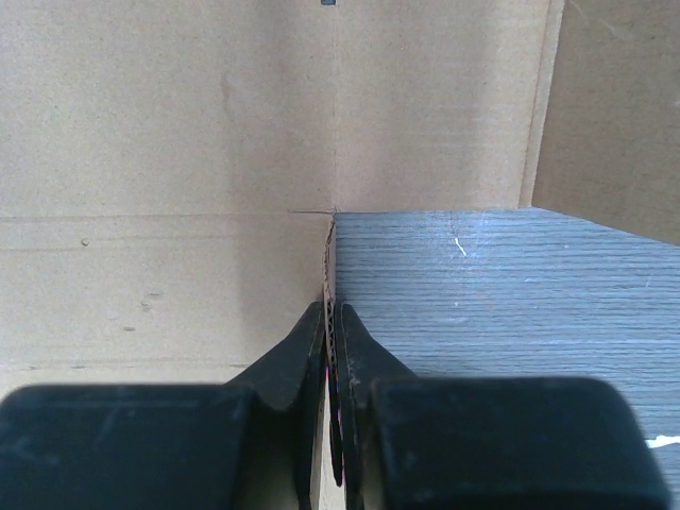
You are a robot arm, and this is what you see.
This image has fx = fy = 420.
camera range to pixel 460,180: 13 centimeters
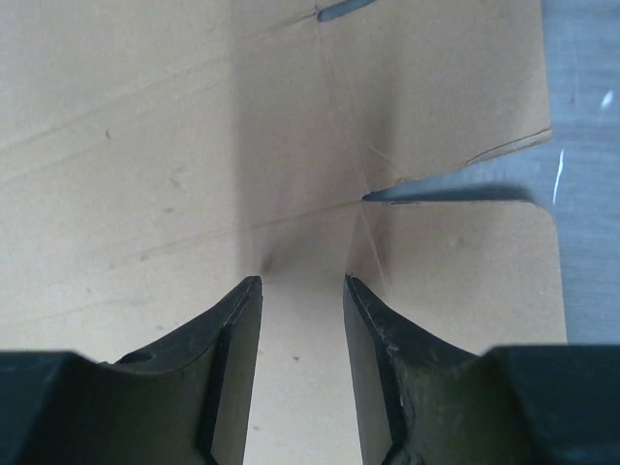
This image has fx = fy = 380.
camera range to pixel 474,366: 4 centimeters
